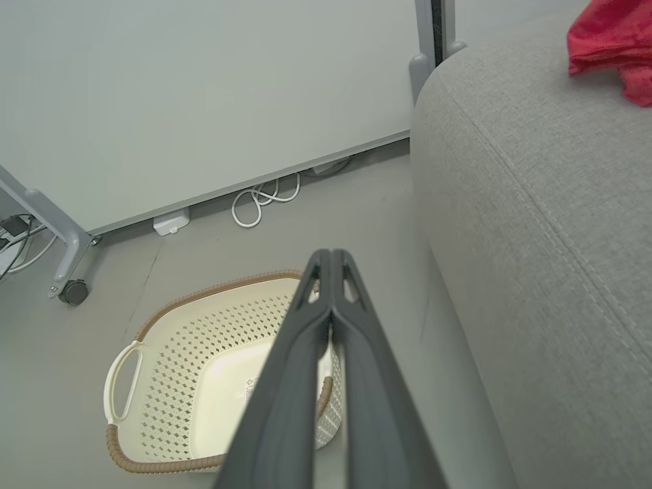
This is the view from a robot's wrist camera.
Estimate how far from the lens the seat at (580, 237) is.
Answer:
7.2 in.
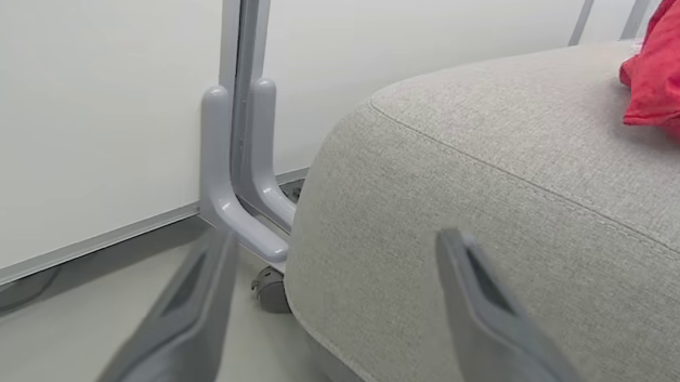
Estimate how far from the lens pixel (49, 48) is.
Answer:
19.7 in.
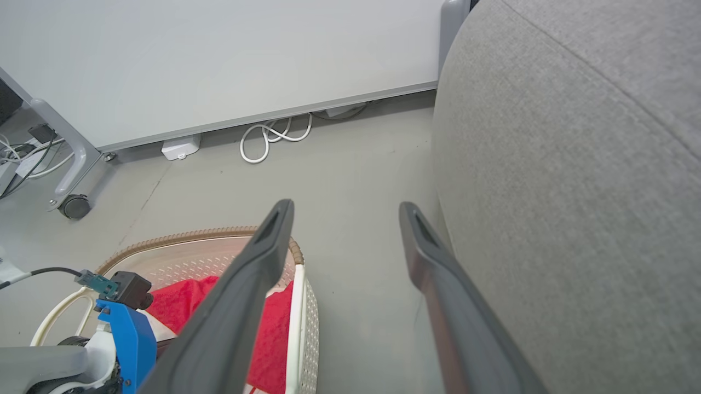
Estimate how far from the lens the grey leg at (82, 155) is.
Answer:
26.8 in.
